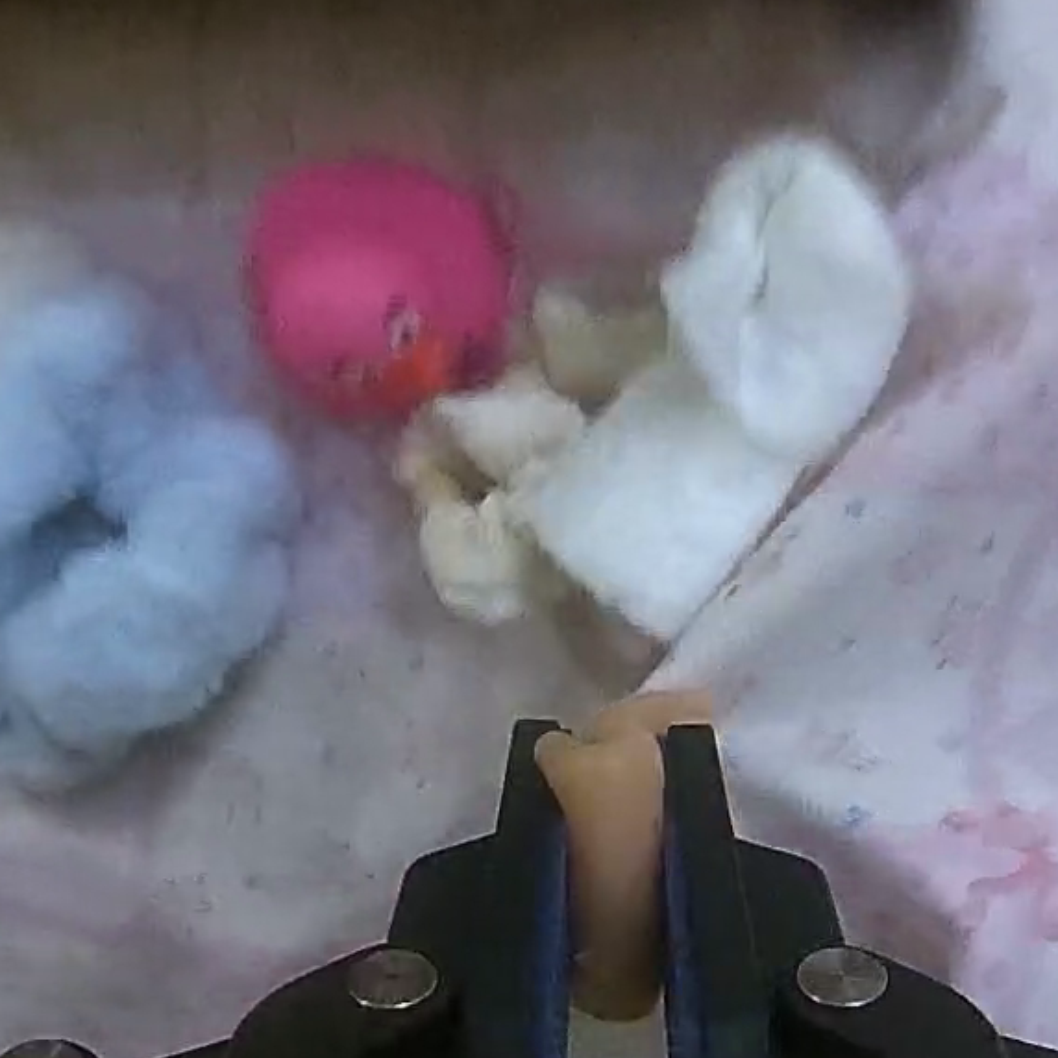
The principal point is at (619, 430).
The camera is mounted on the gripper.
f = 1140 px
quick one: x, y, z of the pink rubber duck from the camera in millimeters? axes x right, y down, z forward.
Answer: -44, -34, 203
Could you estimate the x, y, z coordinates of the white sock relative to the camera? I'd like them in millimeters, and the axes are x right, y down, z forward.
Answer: 27, -23, 188
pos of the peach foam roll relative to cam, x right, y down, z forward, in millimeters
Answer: 0, 37, 105
